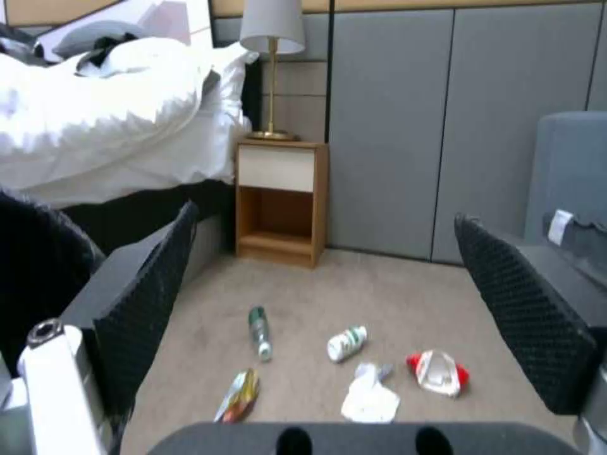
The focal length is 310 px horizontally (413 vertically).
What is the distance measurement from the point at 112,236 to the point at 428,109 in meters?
1.36

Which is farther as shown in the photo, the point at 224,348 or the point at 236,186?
the point at 236,186

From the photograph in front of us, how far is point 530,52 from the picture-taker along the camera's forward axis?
1.33 m

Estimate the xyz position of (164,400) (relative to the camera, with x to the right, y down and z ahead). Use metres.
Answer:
(-0.309, 0.286, 0.675)

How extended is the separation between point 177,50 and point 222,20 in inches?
23.38

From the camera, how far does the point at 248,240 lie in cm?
150.2

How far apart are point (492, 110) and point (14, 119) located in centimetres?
164.8

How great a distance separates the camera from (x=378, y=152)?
1.55 meters

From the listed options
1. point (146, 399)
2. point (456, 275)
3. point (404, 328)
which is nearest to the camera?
point (146, 399)

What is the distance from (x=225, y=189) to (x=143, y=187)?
1.666ft

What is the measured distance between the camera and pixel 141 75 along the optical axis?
1062mm

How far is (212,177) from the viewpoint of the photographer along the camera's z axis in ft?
4.03

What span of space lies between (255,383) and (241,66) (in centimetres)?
118.0

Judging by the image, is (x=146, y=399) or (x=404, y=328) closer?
(x=146, y=399)

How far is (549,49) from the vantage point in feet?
4.30

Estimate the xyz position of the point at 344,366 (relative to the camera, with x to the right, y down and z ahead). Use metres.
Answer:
(0.105, 0.273, 0.812)

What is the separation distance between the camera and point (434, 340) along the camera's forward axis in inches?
37.16

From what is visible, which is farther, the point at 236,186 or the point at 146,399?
the point at 236,186

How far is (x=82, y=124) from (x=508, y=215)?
166.0cm

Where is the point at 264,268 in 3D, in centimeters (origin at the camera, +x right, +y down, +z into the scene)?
(-18.1, 13.6, 139.1)

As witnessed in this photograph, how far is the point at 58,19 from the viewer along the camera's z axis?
1.83m

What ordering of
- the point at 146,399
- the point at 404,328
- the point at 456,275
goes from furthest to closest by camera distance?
the point at 456,275 > the point at 404,328 > the point at 146,399

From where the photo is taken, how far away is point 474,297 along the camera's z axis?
122.3 cm
